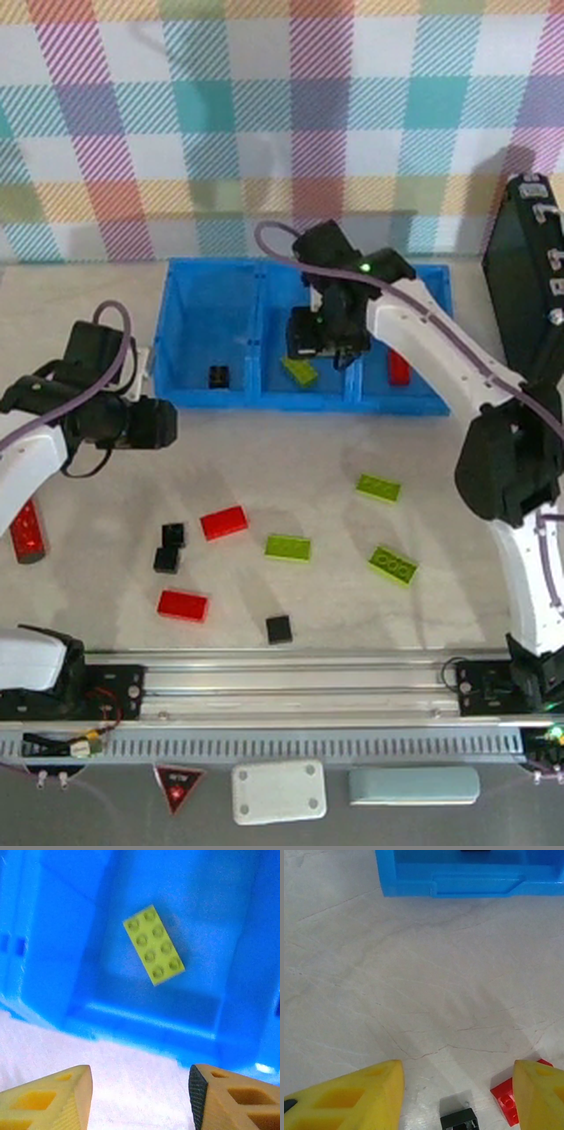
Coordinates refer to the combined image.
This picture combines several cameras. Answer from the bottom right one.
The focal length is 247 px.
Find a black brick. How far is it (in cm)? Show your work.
Location: (460, 1120)
Endpoints: (440, 1119), (477, 1119)
Size in pixels = 477 - 440 = 37 px
True size ≈ 3.4 cm
Depth = focal length · true size / size in pixels = 247 · 3.4 / 37 = 22.7 cm
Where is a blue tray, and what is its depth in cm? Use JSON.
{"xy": [466, 886], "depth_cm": 20.4}
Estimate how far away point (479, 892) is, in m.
0.217
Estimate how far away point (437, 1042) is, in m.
0.235
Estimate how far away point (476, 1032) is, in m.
0.242
